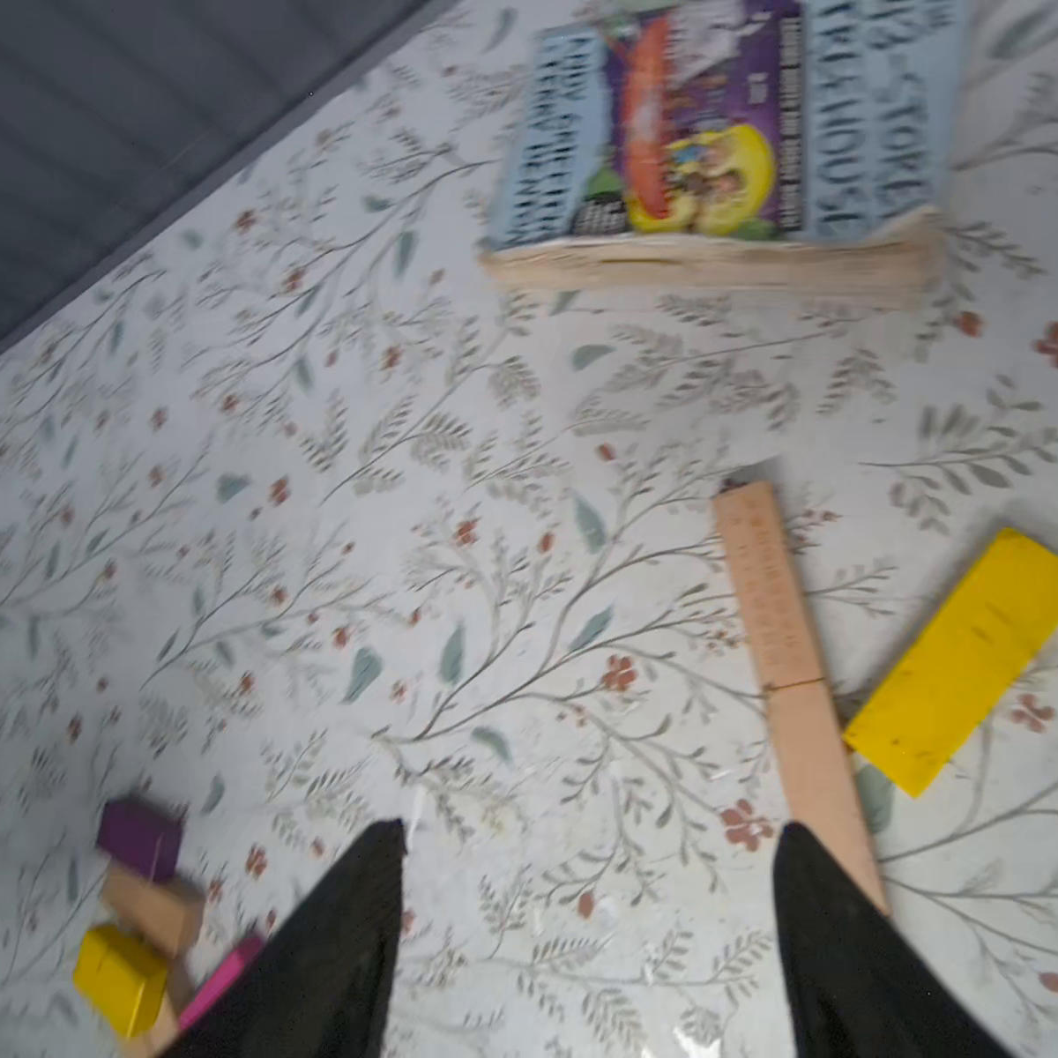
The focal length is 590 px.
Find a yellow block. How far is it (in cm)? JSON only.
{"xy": [1020, 589], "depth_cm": 20.2}
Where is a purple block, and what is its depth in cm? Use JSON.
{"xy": [138, 835], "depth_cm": 36.1}
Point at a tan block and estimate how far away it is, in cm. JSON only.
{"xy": [162, 909], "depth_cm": 34.6}
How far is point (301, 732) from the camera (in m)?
0.339
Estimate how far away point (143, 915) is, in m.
0.352
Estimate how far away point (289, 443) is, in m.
0.375
